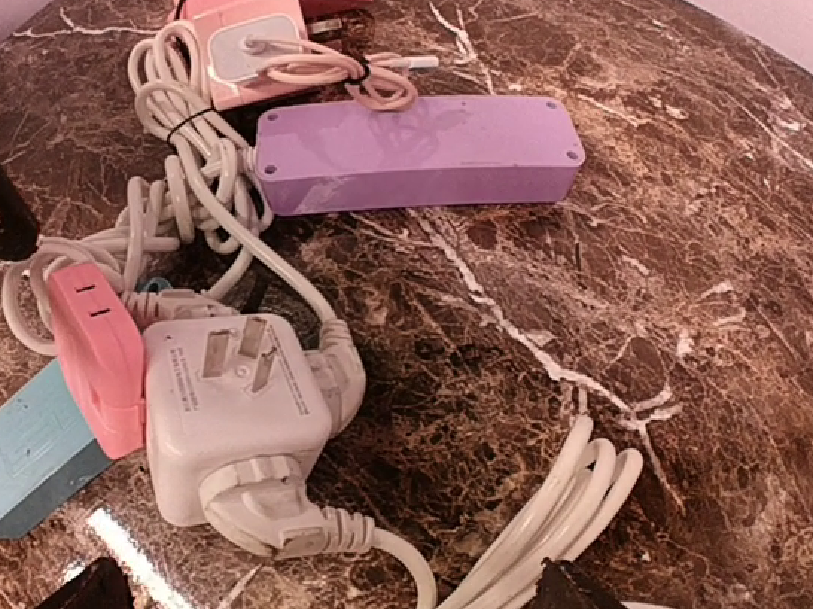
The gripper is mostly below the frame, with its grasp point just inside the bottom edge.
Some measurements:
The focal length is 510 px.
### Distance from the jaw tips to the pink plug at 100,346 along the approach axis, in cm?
The pink plug at 100,346 is 6.6 centimetres ahead.

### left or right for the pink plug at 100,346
The pink plug at 100,346? left.

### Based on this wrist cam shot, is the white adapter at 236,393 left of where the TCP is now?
yes

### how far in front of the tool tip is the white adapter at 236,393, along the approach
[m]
Estimated 0.073 metres.

